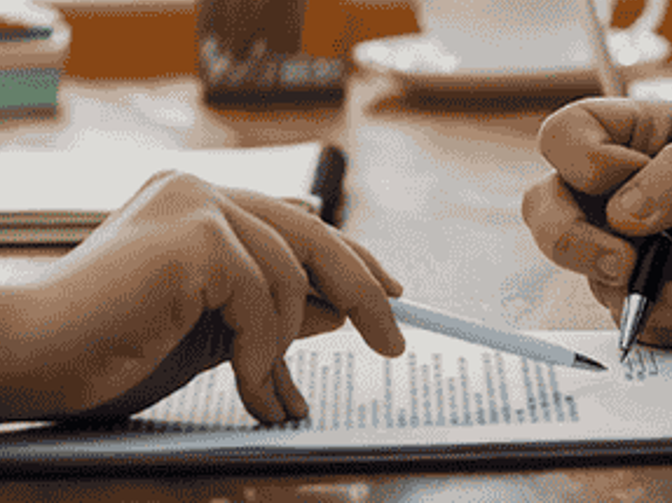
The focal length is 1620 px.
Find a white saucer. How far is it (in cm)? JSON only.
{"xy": [478, 78], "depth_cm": 86.4}
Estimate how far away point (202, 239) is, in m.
0.44
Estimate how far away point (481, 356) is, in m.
0.49
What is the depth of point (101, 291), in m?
0.43
